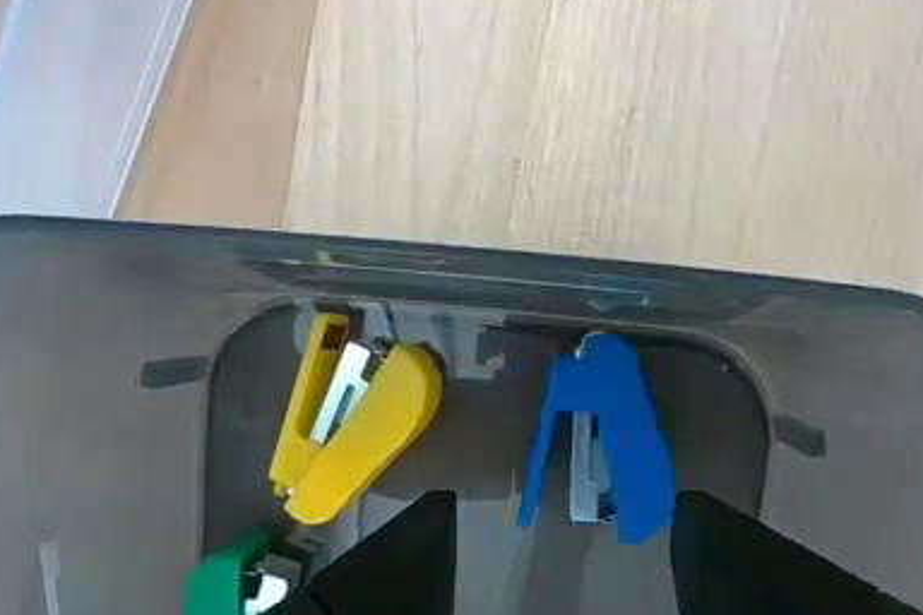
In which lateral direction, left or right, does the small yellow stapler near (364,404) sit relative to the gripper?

Left for the small yellow stapler near (364,404).

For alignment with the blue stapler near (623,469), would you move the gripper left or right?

Right, I think.

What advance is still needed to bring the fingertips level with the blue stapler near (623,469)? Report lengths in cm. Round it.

About 4 centimeters.

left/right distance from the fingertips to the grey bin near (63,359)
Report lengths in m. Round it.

It's 0.11 meters left.

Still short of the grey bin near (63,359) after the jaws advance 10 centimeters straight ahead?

No.

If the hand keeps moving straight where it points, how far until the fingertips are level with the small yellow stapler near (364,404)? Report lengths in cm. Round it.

Approx. 5 centimeters.

